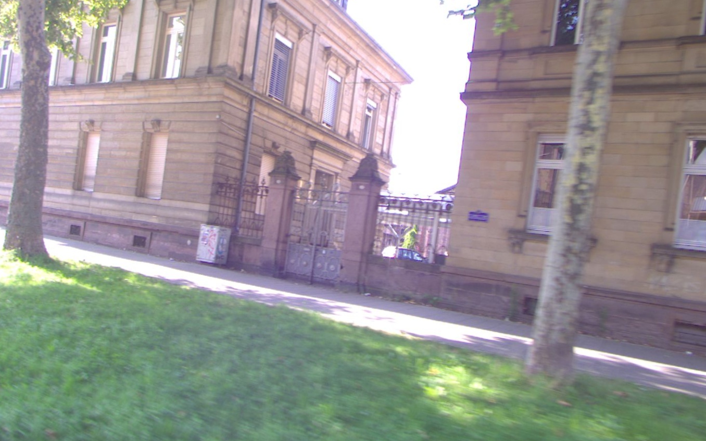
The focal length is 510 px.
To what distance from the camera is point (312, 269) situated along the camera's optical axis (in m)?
13.7

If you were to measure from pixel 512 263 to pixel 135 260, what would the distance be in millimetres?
9360

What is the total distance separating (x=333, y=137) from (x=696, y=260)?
13.9 m

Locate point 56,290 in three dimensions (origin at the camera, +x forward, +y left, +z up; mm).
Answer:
(7099, 4282, -962)

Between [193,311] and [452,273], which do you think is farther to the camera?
[452,273]

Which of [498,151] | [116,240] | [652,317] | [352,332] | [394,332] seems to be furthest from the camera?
[116,240]

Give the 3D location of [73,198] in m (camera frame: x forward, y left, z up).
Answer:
(18.20, 10.23, 0.79)

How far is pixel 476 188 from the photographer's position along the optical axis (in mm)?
11695

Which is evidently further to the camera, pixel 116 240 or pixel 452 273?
pixel 116 240

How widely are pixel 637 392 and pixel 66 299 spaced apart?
6977 millimetres

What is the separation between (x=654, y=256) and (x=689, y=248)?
2.02 ft

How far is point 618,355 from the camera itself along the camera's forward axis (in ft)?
26.4

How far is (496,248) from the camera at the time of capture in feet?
37.3

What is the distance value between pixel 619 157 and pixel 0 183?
22328mm

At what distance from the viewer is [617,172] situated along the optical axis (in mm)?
10485

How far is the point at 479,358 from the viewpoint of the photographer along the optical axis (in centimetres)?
621

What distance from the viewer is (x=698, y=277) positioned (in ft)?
31.9

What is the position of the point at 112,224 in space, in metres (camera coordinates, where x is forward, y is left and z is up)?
(17.11, 8.27, -0.13)

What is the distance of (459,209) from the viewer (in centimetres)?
1180

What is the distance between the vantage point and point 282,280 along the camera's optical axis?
1320 cm

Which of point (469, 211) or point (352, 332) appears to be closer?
point (352, 332)

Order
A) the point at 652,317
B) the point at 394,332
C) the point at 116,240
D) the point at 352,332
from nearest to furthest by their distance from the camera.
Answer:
the point at 352,332 < the point at 394,332 < the point at 652,317 < the point at 116,240

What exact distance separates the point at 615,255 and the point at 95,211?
1602 cm
